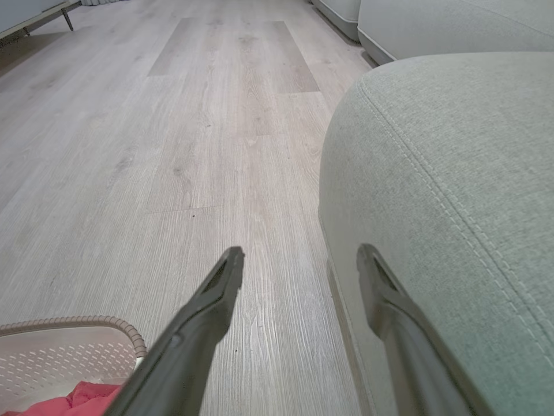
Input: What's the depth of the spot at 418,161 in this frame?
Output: Roughly 0.223 m.
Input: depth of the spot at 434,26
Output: Roughly 0.781 m.
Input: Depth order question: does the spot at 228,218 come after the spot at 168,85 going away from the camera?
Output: No.
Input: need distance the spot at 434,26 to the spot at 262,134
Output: Roughly 0.595 m.
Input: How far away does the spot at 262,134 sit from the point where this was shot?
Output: Roughly 0.926 m.
